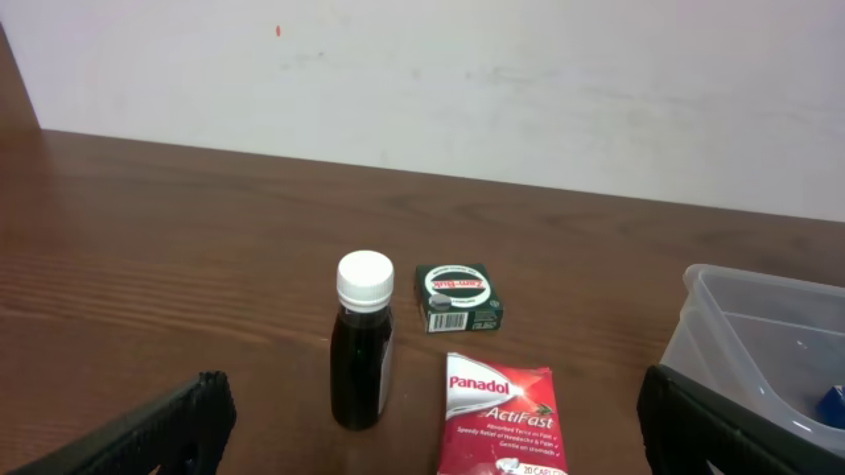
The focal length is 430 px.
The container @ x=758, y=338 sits 31cm from the camera.
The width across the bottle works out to 3cm.
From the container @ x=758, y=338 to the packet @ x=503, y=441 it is 22cm.
